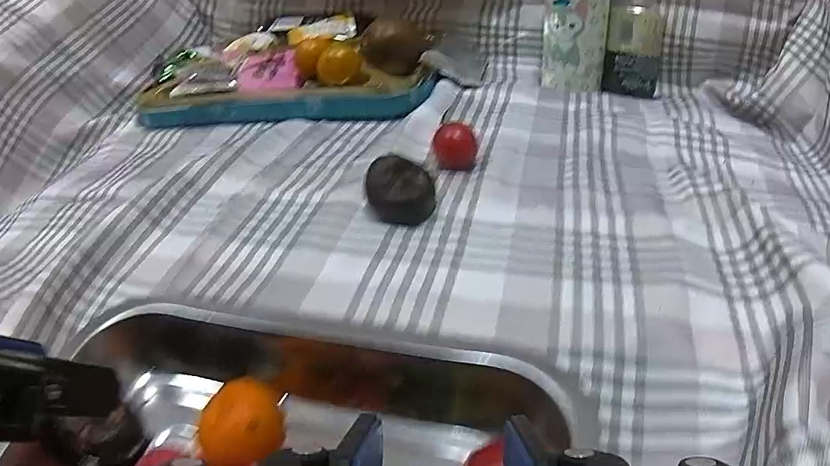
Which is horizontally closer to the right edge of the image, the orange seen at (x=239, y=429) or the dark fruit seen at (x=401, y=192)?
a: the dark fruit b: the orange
a

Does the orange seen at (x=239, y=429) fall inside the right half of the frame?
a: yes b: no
b

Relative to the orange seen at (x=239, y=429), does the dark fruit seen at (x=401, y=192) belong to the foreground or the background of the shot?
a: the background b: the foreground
a

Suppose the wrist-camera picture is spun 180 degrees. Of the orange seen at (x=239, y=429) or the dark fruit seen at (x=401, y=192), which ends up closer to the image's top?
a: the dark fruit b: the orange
b

